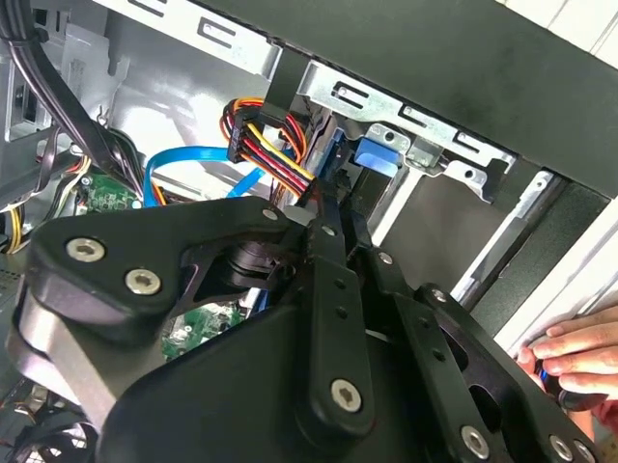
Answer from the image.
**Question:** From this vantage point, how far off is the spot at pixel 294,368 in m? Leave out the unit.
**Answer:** 0.070

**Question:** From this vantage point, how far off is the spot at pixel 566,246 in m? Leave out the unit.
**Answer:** 0.148

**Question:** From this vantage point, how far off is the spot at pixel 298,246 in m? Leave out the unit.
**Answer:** 0.115

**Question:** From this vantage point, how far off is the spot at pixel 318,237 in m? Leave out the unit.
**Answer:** 0.111

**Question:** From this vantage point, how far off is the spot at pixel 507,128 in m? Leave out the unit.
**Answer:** 0.129

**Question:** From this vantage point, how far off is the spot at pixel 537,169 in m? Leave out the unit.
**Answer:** 0.139

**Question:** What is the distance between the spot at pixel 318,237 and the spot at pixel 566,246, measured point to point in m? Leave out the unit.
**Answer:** 0.104

